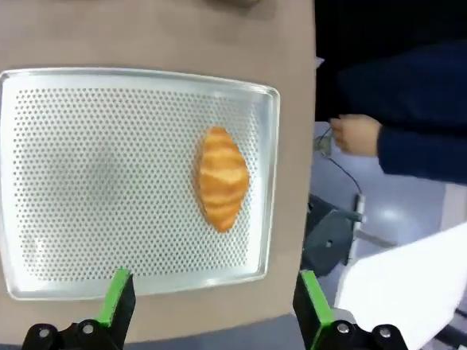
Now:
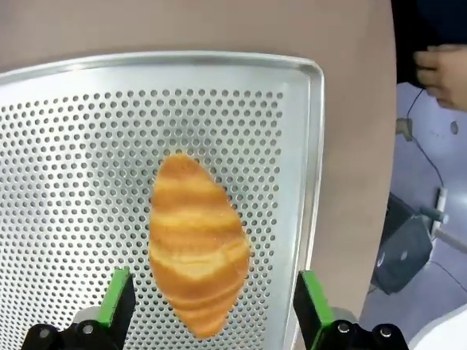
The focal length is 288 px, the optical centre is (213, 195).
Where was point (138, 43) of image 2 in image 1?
[195, 70]
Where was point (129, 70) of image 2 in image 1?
[191, 83]
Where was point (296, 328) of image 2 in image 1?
[268, 237]
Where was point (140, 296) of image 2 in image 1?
[182, 212]
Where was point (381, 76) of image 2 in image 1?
[307, 97]
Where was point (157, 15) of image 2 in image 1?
[205, 58]
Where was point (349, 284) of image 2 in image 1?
[294, 211]
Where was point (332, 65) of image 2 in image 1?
[283, 91]
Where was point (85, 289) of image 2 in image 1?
[149, 208]
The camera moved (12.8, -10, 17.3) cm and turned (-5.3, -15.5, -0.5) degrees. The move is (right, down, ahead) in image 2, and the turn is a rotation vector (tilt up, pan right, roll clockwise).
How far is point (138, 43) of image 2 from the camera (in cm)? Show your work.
Match in image 1: (195, 70)
Lens distortion: too large to triangulate
Depth by eye ~ 17.7 cm
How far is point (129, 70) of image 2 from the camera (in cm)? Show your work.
Match in image 1: (191, 83)
Lens distortion: too large to triangulate
Depth by eye ~ 18.0 cm
